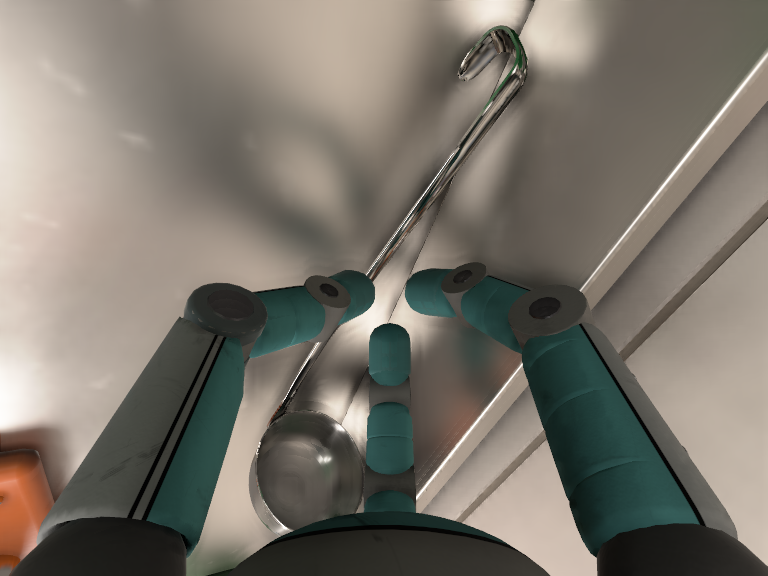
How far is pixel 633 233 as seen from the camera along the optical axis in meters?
0.11

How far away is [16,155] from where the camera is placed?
0.350 feet

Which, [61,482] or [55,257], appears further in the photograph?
[61,482]

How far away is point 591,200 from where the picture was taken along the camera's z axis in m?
0.12

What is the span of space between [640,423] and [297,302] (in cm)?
9.6

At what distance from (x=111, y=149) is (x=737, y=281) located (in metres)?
0.21

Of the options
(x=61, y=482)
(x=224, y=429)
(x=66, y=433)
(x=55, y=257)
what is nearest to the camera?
(x=224, y=429)

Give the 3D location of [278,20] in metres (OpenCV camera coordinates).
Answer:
(-0.036, -0.092, 0.114)

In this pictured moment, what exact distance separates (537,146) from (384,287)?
4.55 inches

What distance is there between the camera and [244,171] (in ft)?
0.45

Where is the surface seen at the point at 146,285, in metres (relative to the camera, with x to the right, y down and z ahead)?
(-0.108, -0.001, 0.150)

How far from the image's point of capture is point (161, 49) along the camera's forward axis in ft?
0.35

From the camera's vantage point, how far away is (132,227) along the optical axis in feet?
0.44

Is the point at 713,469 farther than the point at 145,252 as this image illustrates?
No

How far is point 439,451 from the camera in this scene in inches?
7.30

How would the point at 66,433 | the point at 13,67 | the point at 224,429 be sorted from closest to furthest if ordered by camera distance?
the point at 224,429
the point at 13,67
the point at 66,433

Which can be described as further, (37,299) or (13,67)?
(37,299)

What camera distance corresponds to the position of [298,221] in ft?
0.53

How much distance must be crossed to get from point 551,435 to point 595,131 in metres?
0.11

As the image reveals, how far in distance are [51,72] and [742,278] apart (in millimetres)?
222

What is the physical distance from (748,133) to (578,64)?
2.33 inches

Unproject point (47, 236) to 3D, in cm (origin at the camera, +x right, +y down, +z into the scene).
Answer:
(-12.6, -1.9, 12.3)

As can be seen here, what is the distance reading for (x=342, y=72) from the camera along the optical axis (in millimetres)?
131
